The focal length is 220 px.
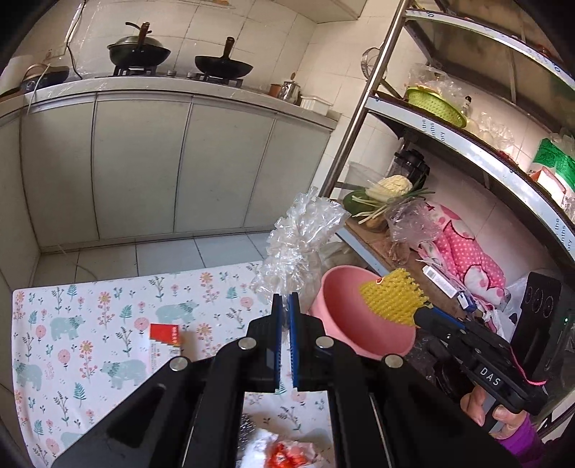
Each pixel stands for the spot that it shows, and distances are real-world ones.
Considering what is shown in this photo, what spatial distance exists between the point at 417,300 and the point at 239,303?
0.263 metres

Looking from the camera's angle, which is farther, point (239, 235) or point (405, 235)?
point (239, 235)

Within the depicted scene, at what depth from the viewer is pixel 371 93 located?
50.9 centimetres

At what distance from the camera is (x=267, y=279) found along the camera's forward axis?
0.465 feet

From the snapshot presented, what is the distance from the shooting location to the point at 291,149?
1.071 meters

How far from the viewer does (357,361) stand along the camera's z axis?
6.7cm

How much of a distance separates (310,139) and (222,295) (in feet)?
3.311

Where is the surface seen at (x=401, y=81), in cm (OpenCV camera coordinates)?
(55.9, -78.7, 74.4)

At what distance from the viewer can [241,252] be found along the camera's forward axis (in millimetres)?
1192

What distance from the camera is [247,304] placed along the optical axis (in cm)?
34.7

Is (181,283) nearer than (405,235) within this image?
Yes

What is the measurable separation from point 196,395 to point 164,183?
965mm

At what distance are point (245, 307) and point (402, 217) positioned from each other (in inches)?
20.10

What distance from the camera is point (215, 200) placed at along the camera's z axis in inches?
40.82

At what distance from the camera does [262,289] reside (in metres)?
0.144

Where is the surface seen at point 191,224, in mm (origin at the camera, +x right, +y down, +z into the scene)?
(-477, -104, 1049)

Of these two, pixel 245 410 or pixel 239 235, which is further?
pixel 239 235
